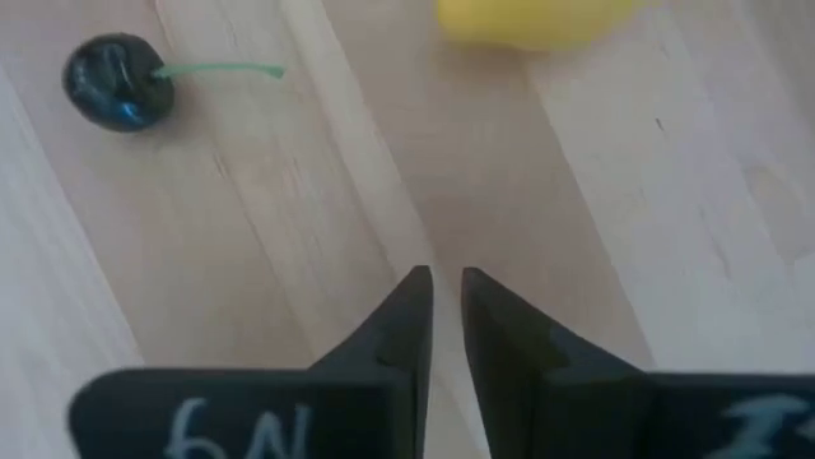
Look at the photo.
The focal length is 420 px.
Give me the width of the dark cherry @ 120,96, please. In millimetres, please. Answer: ~25mm
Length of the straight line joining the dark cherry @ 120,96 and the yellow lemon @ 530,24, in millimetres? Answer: ~111mm
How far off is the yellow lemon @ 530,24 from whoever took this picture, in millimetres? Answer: ~111mm
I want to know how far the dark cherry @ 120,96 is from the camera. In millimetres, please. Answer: ~109mm
